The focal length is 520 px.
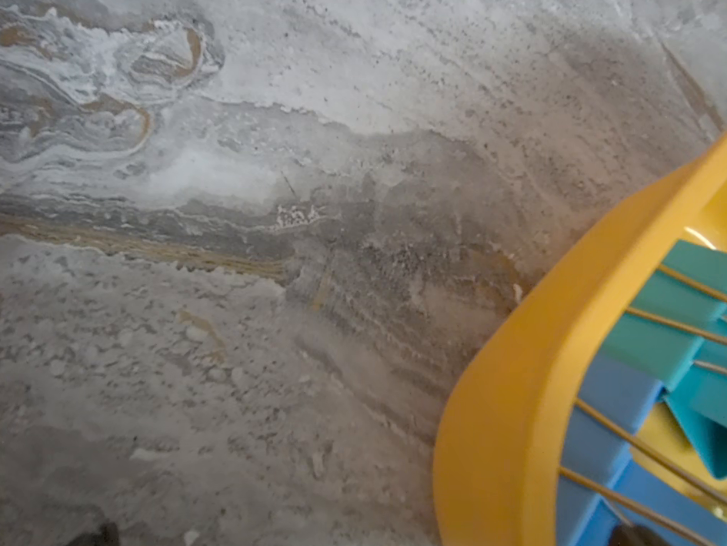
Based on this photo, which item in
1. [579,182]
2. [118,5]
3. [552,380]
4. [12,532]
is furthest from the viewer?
[579,182]

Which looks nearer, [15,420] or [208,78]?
[15,420]

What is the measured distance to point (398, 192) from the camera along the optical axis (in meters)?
0.15

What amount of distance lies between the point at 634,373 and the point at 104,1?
16.9cm

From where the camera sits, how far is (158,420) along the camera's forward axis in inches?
5.00

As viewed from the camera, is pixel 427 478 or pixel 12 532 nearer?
pixel 12 532

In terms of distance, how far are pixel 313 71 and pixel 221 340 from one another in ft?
0.25

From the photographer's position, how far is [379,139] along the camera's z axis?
15.2 centimetres

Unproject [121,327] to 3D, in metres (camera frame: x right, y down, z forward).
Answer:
(-0.059, 0.012, 0.127)

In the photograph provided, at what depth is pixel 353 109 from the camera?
0.496ft

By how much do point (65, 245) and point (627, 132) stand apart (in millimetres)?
177

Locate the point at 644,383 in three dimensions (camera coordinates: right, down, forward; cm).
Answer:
(7.3, 2.7, 13.6)

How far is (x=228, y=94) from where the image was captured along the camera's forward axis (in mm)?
142

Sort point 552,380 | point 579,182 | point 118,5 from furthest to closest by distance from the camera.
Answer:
point 579,182, point 118,5, point 552,380

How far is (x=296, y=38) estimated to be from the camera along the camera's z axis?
0.15 metres

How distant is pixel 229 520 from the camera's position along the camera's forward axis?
12.8cm

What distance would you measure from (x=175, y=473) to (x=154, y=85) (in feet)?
0.30

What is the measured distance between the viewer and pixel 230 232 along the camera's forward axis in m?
0.14

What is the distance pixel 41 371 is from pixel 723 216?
0.623 feet

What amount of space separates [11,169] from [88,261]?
1.09 inches

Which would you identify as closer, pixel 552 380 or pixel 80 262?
pixel 552 380

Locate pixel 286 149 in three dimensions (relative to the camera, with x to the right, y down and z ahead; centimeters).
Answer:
(-2.2, -3.3, 14.4)

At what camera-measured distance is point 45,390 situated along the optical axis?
121 mm
